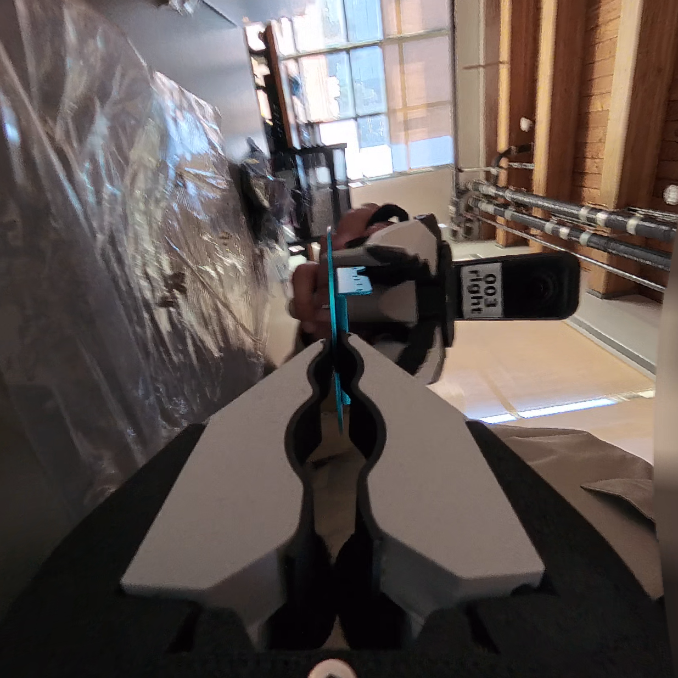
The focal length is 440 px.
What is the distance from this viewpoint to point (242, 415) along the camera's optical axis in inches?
3.80

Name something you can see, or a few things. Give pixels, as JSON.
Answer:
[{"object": "paned window", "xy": [374, 82]}]

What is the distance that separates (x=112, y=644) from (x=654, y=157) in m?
4.42

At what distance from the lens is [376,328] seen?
305 mm

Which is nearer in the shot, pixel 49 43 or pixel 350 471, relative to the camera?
pixel 49 43

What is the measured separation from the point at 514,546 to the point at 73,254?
0.11m

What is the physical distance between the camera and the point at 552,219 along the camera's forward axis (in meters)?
4.28

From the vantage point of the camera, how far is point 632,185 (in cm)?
354.2

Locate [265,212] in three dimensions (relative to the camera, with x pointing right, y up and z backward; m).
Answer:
(-0.063, 0.108, -0.403)

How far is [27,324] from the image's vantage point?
0.09 metres

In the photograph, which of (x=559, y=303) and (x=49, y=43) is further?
(x=559, y=303)

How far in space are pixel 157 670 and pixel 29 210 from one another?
87 mm

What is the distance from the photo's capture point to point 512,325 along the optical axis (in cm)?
385.5

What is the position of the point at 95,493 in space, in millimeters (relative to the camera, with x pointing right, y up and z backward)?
(-57, -37, -102)

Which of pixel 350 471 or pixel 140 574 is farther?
pixel 350 471

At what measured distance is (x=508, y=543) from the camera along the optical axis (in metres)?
0.07

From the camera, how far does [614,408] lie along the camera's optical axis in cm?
253.3

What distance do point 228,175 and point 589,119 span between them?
16.435 feet
